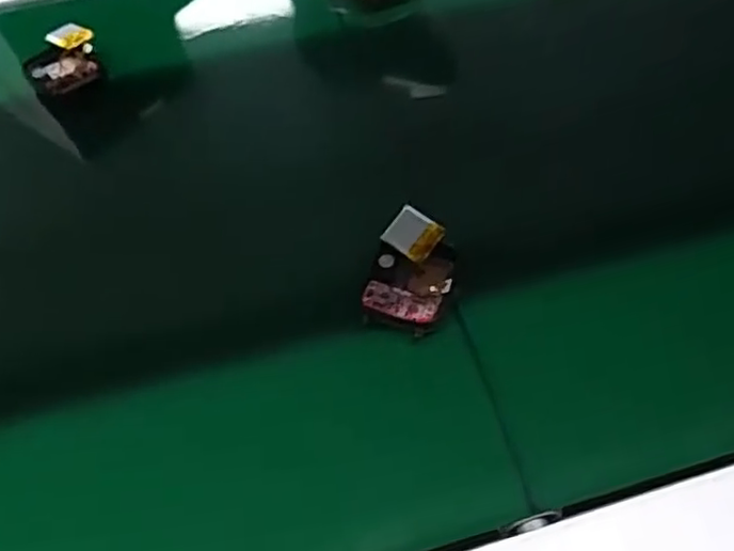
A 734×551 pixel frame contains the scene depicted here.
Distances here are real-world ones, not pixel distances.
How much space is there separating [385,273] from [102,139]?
394 mm

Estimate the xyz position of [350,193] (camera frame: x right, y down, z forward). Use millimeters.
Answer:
(-20, -101, 846)

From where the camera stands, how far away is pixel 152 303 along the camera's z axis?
612 millimetres

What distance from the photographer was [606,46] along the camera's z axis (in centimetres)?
103.5

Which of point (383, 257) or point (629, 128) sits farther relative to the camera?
point (629, 128)

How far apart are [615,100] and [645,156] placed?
0.099 meters

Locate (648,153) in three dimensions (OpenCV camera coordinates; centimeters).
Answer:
(44.0, -19.1, 104.2)

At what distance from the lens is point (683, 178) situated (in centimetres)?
103.5

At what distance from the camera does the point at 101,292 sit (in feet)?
1.946

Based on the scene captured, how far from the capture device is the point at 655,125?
105.2 centimetres

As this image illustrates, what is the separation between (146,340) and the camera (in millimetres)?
607

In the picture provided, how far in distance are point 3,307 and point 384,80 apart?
47.5 centimetres

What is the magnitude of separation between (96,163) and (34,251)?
0.087m

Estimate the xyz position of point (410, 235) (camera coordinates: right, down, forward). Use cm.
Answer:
(1.9, -1.7, 29.2)

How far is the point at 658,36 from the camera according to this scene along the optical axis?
967mm

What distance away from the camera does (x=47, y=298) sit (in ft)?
1.883

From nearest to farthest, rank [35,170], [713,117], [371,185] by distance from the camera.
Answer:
[35,170] → [371,185] → [713,117]

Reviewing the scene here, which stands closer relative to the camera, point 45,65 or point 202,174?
point 45,65

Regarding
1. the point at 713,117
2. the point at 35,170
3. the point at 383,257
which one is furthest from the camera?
the point at 713,117

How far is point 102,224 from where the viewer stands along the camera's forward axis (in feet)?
1.946

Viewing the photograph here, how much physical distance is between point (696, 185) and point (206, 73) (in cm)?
78.2

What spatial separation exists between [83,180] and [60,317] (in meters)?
0.115

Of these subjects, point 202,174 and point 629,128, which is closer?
point 202,174
